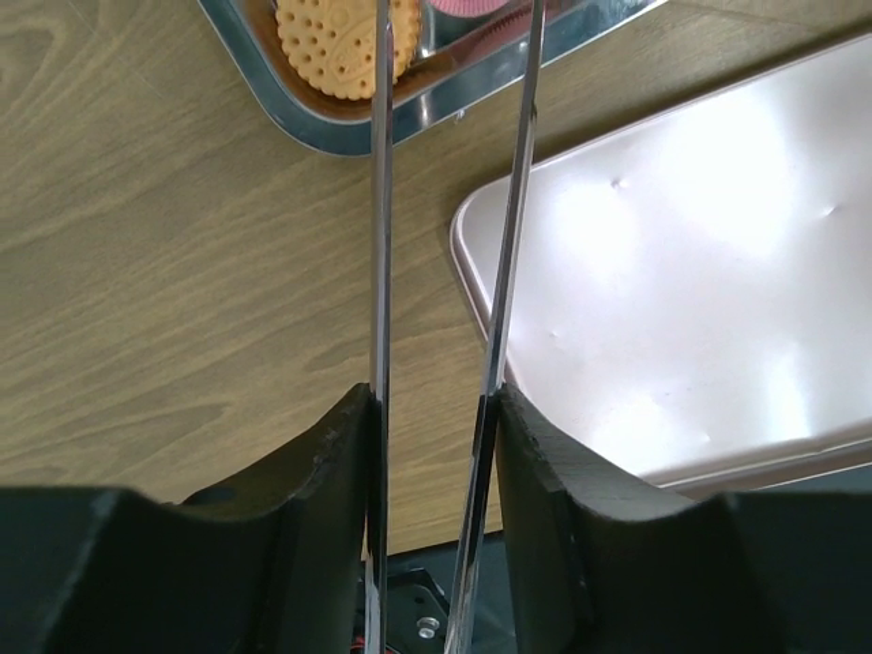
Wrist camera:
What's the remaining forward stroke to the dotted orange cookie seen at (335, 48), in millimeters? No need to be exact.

roughly 107 mm

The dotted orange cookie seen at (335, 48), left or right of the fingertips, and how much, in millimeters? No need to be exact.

33 mm to the left

